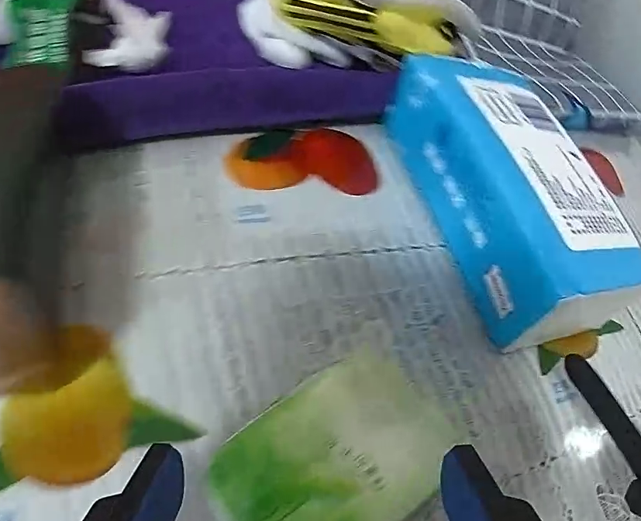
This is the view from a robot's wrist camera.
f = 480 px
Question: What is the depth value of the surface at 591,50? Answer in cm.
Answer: 58.9 cm from the camera.

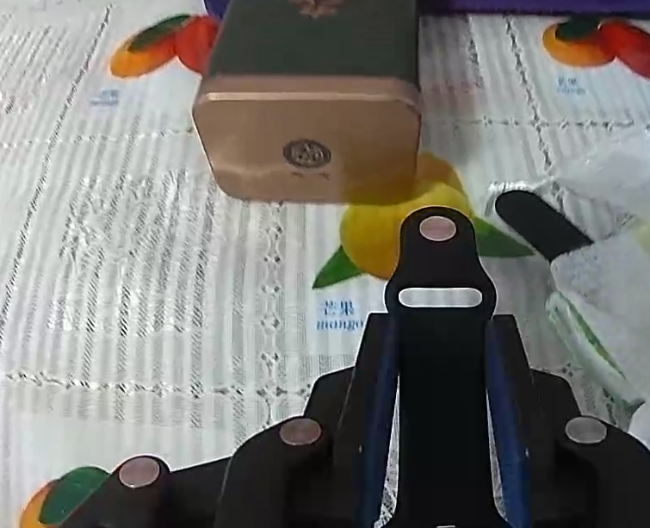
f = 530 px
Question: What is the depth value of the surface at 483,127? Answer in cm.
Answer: 23.4 cm from the camera.

